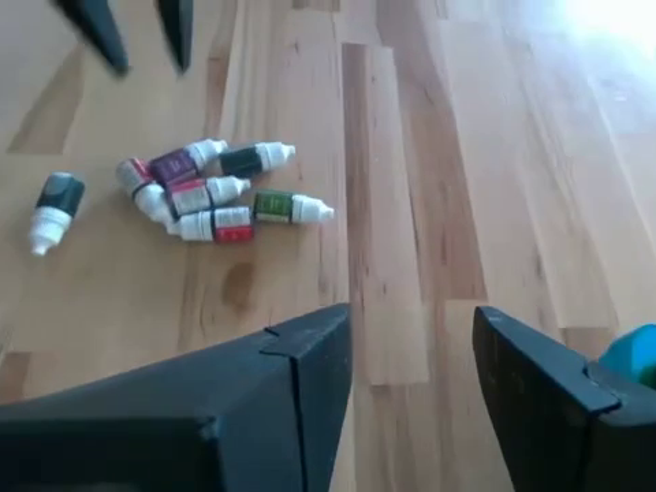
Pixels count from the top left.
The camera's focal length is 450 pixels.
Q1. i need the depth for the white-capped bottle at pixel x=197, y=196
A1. I'd say 11in.

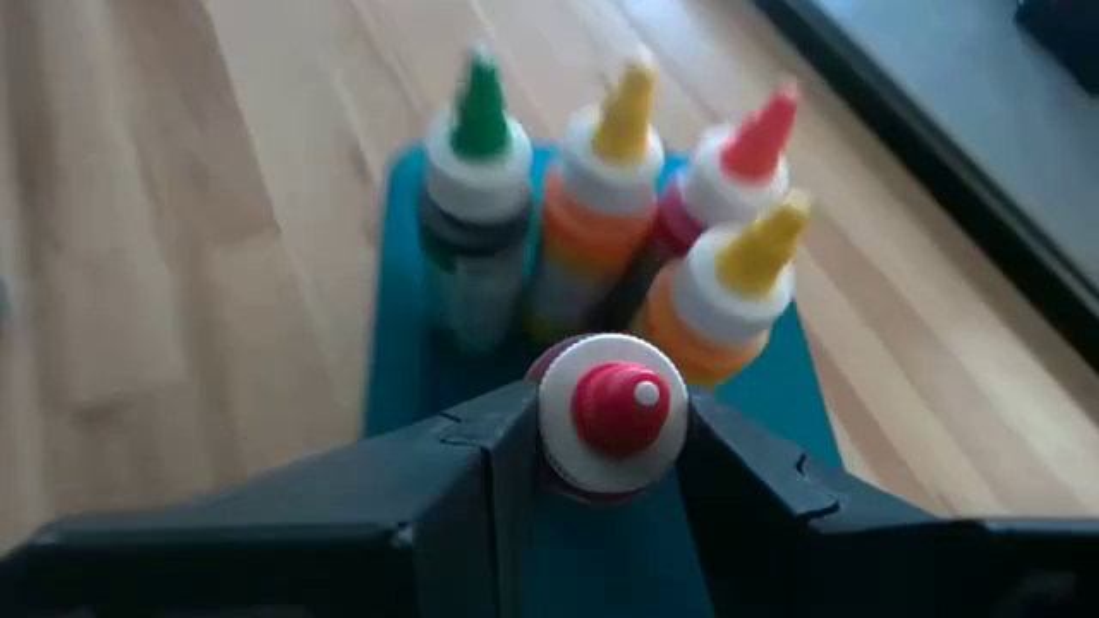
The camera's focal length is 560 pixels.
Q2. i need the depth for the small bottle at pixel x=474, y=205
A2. I'd say 6in.

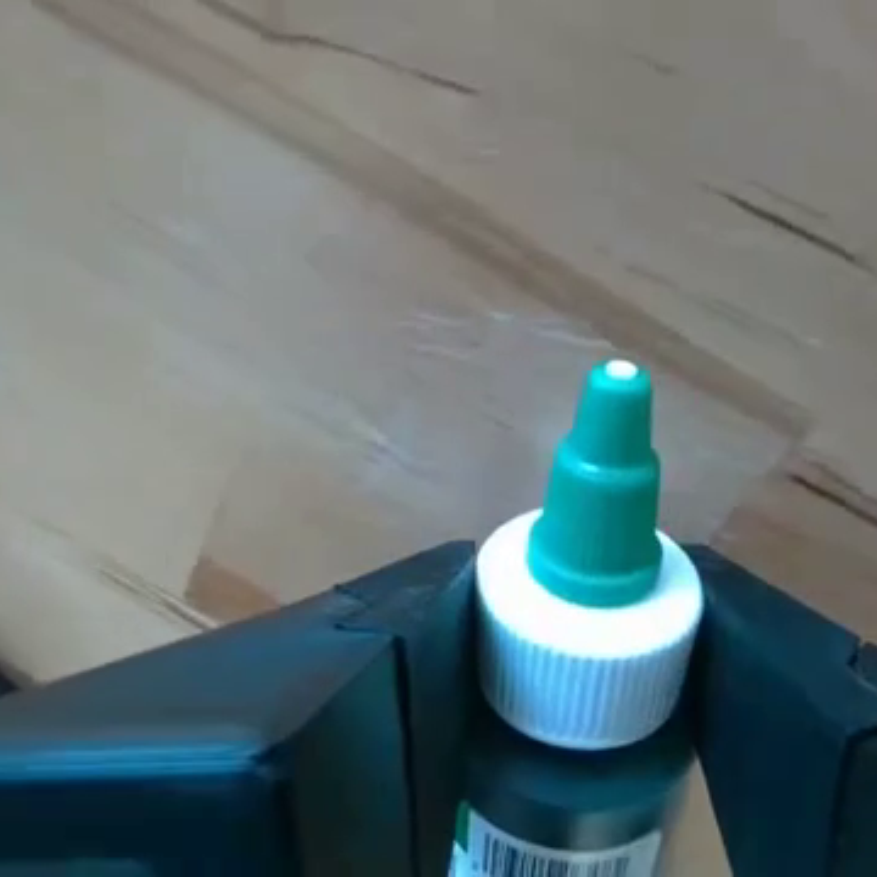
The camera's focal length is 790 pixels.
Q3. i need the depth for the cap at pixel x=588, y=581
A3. I'd say 3in.

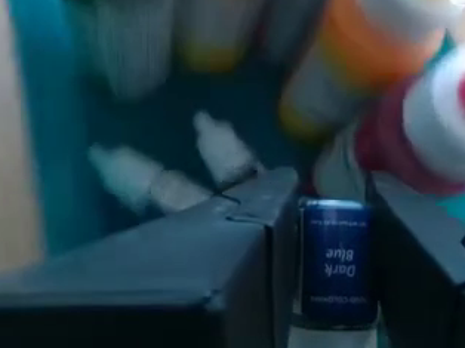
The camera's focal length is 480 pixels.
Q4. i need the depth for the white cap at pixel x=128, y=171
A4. I'd say 7in.

